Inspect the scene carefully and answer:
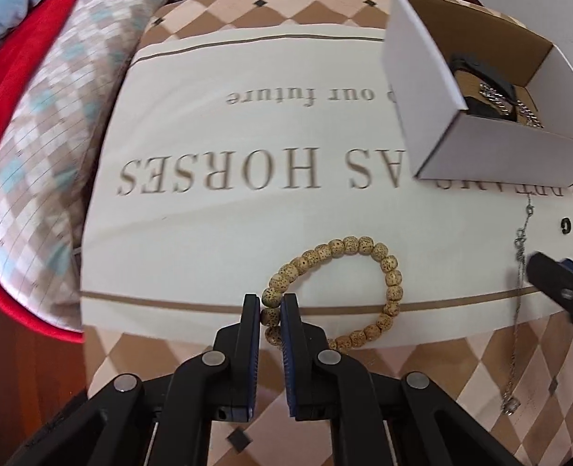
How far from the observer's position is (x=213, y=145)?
188 millimetres

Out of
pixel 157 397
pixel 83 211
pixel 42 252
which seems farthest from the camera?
pixel 83 211

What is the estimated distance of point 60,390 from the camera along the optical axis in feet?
1.856

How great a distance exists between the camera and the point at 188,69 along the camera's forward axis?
0.213m

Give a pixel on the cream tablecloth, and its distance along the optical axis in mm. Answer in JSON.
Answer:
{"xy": [218, 227], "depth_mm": 172}

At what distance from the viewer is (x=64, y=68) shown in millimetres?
223

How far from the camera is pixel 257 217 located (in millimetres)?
172

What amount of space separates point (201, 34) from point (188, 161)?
15.5 cm

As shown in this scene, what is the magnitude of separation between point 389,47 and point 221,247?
194mm

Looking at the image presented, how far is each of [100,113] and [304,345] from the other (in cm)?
33.7

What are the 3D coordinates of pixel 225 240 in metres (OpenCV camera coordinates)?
(-0.037, 0.005, 0.170)

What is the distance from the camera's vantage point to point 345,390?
0.217ft

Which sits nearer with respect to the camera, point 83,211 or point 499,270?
point 499,270

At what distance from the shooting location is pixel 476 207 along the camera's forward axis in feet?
0.548

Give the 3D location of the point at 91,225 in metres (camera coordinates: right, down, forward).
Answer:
(-0.144, -0.005, 0.178)

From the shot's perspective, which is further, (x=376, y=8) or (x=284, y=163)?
(x=376, y=8)

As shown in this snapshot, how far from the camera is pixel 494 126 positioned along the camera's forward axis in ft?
0.361

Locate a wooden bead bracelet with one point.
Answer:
(377, 255)

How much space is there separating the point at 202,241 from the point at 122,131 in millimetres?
126
